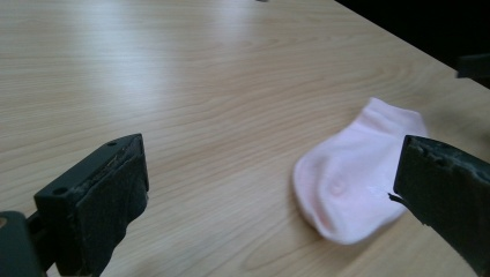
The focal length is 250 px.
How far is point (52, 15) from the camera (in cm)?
25.2
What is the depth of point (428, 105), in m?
0.327
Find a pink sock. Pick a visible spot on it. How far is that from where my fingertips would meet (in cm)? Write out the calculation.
Where the fingertips would meet: pixel (266, 155), depth ≈ 11.4 cm
Pink sock: pixel (346, 170), depth ≈ 19.6 cm
Ahead = object depth - fingertip depth = 19.6 - 11.4 = 8.2 cm
Right of the fingertips ≈ 6.9 cm
Down from the fingertips ≈ 1.7 cm
Distance = sqrt(ahead^2 + right^2 + down^2) = sqrt(8.2^2 + 6.9^2 + 1.7^2) = 10.9 cm
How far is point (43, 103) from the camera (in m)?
0.172
